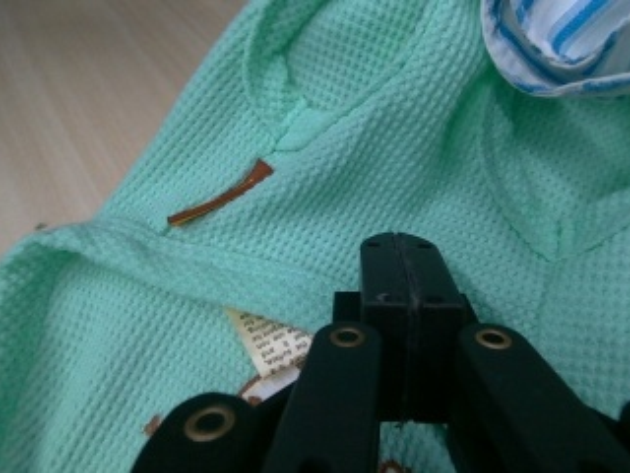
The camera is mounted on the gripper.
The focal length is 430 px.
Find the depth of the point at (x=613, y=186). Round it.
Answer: Around 9 cm.
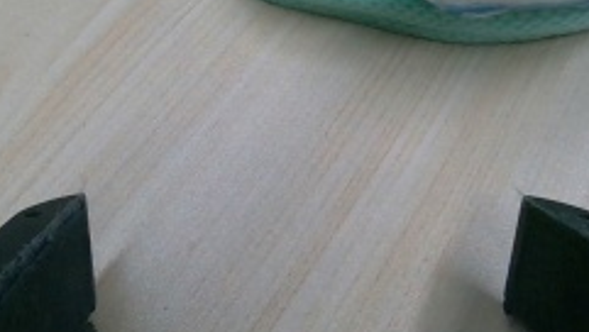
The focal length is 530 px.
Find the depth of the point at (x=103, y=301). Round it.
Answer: Around 10 cm.
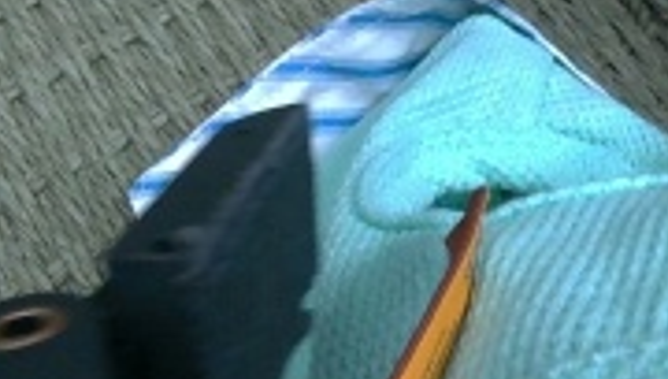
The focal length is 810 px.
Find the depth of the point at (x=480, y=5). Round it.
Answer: Around 18 cm.
